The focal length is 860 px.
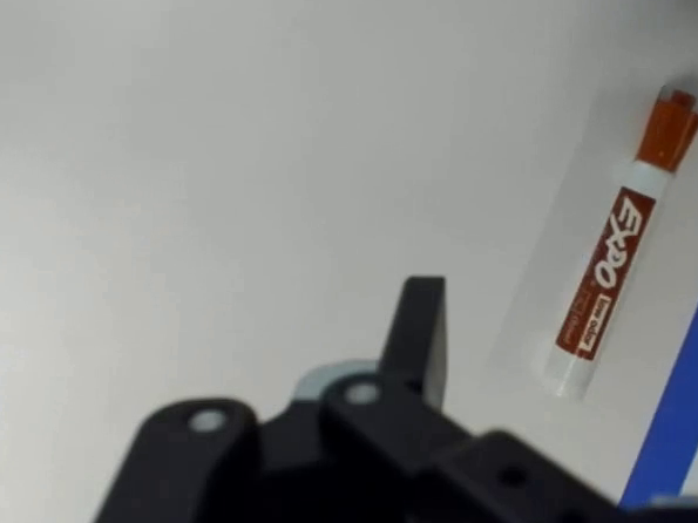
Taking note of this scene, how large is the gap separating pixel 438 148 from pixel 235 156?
7.0 cm

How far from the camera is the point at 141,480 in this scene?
104mm

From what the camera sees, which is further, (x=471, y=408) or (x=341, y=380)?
(x=471, y=408)

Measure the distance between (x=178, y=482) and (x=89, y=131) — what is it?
0.739 ft

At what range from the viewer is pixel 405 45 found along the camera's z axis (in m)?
0.30

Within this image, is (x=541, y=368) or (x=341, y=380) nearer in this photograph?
(x=341, y=380)

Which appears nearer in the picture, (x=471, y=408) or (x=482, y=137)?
(x=482, y=137)

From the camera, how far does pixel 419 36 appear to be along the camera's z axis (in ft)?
0.97

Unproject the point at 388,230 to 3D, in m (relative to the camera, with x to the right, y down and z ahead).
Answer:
(0.015, -0.011, 0.315)

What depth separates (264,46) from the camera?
0.980ft

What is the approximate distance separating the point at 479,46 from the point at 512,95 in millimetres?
21

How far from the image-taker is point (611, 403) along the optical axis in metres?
0.33

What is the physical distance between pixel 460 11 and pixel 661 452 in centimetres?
19.2

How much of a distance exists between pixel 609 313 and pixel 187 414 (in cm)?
23.6

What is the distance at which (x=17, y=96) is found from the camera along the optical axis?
0.30m

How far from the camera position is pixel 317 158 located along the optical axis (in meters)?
0.31

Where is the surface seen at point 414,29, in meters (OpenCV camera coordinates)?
(0.023, -0.081, 0.297)

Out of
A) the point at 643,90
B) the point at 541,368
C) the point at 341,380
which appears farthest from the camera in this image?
the point at 541,368

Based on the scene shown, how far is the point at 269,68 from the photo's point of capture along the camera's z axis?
30.1 centimetres

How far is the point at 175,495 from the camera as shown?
10.0 cm

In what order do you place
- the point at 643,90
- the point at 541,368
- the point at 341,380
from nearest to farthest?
the point at 341,380 < the point at 643,90 < the point at 541,368

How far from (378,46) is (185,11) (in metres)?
0.06

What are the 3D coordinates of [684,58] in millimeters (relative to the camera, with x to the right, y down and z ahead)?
(123, -75, 298)
